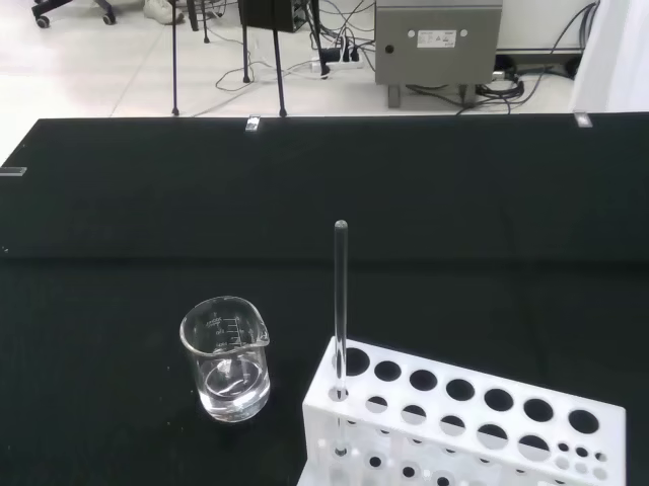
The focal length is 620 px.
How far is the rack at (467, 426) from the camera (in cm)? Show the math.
Real size: about 23.6 cm
Edges: (303, 411), (625, 411)
Size in the image = 625 - 303 = 322 px
Depth = focal length * real size / size in the image = 620 * 23.6 / 322 = 45.4 cm
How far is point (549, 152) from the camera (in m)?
0.876
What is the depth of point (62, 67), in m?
2.843
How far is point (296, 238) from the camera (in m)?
0.752
